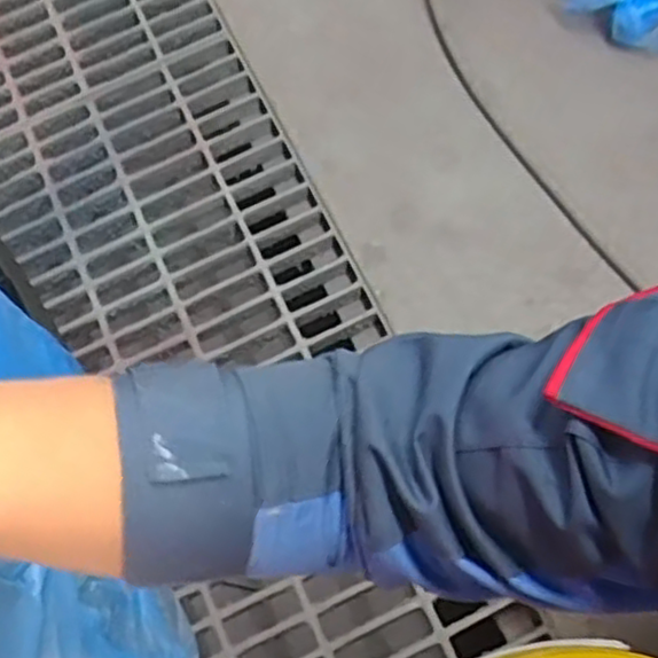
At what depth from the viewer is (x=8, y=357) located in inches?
25.70

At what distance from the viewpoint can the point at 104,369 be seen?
975mm

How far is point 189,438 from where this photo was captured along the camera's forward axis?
1.022 ft

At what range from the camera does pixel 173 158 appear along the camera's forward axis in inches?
43.48

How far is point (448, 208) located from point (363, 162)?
5.26 inches

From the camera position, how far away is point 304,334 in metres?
0.958

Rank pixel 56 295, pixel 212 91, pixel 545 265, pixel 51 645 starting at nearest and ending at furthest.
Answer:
1. pixel 51 645
2. pixel 545 265
3. pixel 56 295
4. pixel 212 91

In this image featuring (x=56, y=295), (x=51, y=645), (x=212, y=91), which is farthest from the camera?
(x=212, y=91)

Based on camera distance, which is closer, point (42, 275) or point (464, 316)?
point (464, 316)

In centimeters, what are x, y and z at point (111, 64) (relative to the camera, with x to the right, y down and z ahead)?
(-31.4, -38.2, 118.1)

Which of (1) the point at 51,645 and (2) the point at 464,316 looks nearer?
(1) the point at 51,645

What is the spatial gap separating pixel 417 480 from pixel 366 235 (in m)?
0.718

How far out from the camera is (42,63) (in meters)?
1.203

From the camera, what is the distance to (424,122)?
3.294 feet

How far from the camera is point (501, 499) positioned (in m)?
0.286

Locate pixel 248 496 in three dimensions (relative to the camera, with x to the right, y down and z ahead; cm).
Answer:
(-3.3, 6.8, 31.7)

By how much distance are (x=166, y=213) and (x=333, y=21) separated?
0.367 metres

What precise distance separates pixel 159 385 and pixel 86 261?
0.777 m

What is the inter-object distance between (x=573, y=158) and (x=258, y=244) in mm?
409

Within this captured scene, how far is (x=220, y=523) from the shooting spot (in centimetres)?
32.0

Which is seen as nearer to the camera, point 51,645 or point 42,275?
point 51,645

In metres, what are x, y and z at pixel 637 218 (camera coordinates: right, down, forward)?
(0.365, -0.130, 0.919)

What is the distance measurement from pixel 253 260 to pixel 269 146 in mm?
173
